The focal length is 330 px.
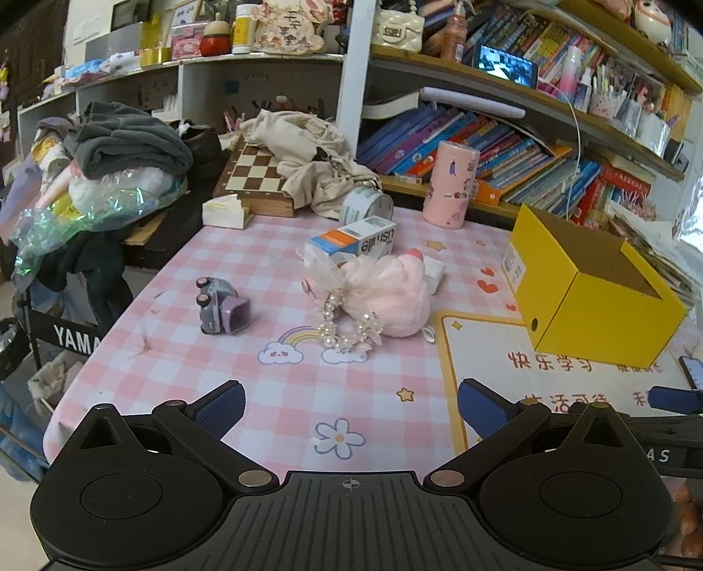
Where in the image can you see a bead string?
(349, 339)

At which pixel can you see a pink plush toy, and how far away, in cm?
(391, 294), 31.5 cm

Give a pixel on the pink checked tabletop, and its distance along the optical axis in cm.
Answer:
[273, 387], 28.6 cm

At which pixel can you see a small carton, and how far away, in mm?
[356,240], 416 mm

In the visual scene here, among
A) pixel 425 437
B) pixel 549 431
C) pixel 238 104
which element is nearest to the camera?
pixel 549 431

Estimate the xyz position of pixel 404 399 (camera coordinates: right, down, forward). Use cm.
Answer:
(4.8, 8.9, 29.4)

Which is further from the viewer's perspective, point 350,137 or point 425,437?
point 350,137

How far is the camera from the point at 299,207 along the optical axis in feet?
1.839

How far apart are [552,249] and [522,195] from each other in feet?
1.488

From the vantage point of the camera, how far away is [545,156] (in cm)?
65.4

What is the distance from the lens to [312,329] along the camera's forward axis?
0.353 meters

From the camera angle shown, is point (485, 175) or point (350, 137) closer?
point (350, 137)

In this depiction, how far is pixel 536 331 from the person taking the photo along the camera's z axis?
371 mm

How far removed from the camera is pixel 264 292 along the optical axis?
0.394 metres

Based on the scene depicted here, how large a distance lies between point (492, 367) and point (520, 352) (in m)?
0.057

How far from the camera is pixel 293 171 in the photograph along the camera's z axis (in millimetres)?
526

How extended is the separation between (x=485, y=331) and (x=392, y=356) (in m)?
0.135

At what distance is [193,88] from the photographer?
63.3 cm

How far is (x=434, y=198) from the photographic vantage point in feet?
2.004

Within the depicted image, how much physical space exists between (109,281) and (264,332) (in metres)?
0.285

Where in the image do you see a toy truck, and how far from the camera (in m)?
(222,306), 0.311 m

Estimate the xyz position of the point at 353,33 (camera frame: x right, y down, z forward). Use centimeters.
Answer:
(0.2, -51.5, 46.9)
